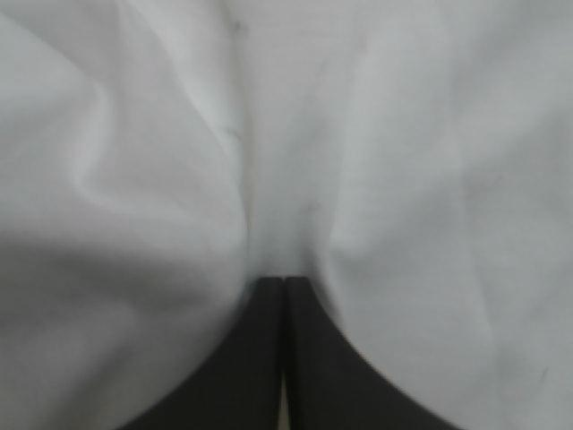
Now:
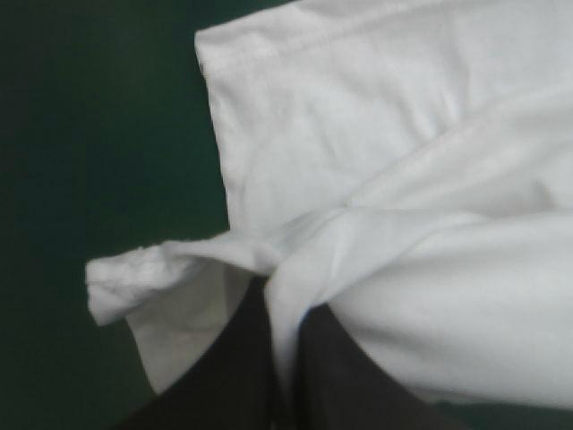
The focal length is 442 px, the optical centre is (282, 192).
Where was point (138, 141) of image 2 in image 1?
out of view
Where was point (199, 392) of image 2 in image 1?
on the gripper
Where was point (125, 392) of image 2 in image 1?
out of view
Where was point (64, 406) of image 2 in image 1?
out of view
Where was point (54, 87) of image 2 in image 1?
out of view
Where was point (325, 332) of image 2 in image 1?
on the gripper
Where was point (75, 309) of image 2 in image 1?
out of view
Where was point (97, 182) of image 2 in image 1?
out of view
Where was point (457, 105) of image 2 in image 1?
out of view
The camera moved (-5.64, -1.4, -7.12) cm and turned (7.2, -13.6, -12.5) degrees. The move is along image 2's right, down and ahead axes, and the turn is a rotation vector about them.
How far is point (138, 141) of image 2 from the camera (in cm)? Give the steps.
In image 1: out of view, so can't triangulate
Estimated depth ≈ 23.0 cm
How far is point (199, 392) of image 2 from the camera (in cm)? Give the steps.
In image 1: it moves with the camera, so can't triangulate
Estimated depth ≈ 6.8 cm
